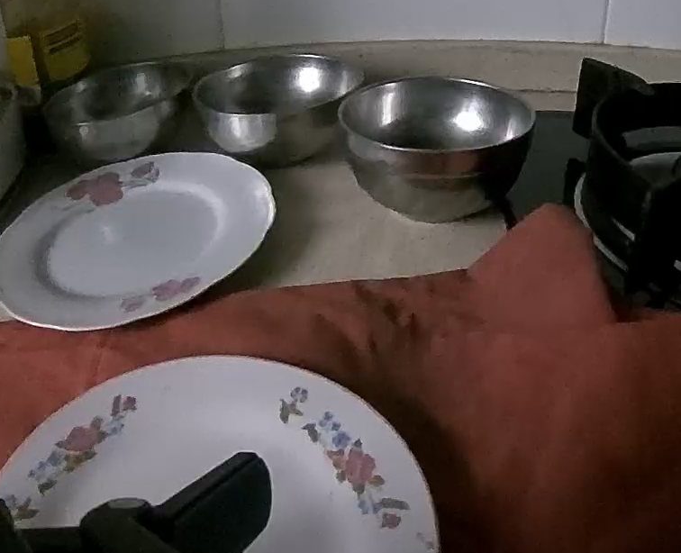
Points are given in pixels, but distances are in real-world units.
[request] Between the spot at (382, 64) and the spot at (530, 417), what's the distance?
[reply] About 38.5cm.
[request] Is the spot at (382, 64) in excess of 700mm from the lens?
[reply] No.
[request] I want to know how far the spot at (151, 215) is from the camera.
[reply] About 39.9cm.
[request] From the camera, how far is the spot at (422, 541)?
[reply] About 19.9cm.
